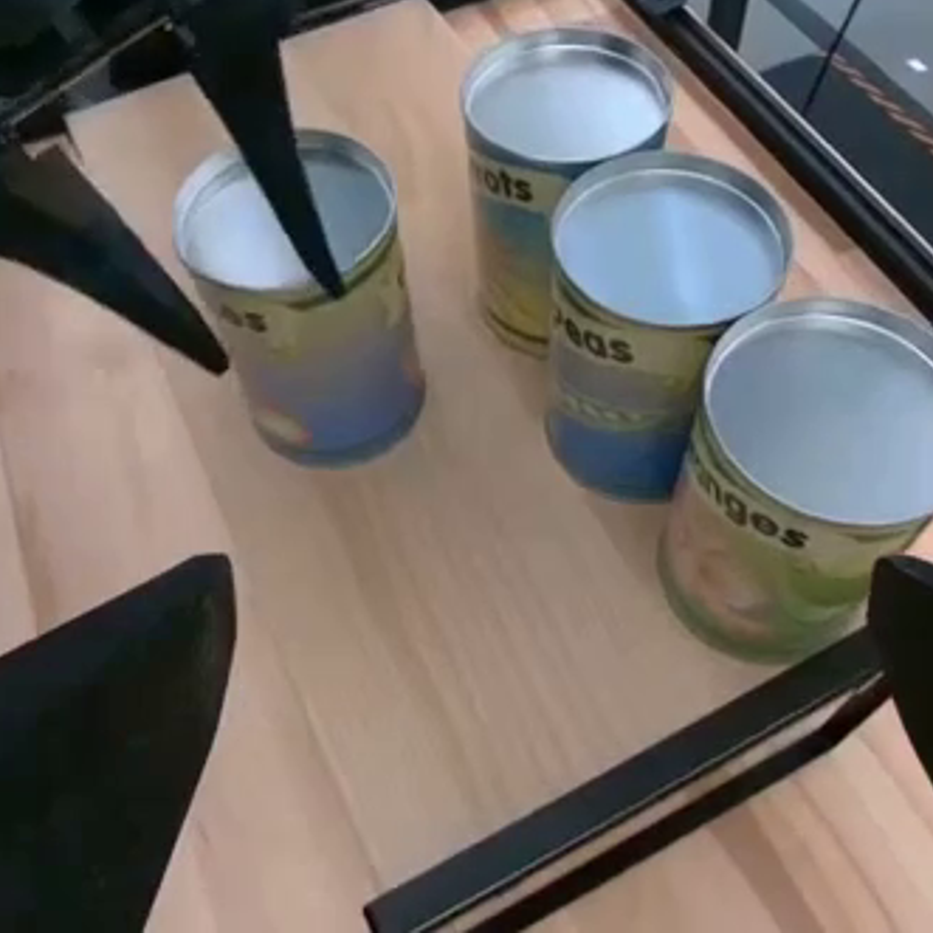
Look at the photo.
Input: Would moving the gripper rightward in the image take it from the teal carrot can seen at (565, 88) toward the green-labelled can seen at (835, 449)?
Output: yes
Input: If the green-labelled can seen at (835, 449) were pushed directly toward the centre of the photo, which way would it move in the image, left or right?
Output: left
